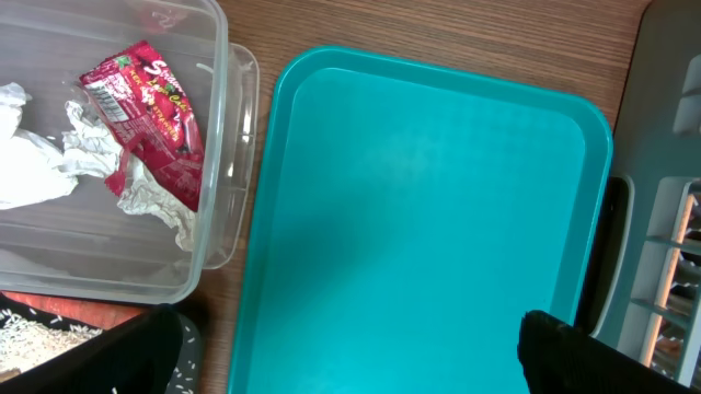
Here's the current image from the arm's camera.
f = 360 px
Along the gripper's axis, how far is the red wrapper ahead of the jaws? approximately 21 centimetres
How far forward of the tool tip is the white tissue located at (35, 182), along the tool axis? approximately 18 centimetres
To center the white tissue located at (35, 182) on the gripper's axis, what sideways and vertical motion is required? left by 25 centimetres and down by 4 centimetres
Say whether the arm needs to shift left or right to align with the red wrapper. left
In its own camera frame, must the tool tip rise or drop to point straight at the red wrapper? up
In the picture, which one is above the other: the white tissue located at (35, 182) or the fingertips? the white tissue located at (35, 182)
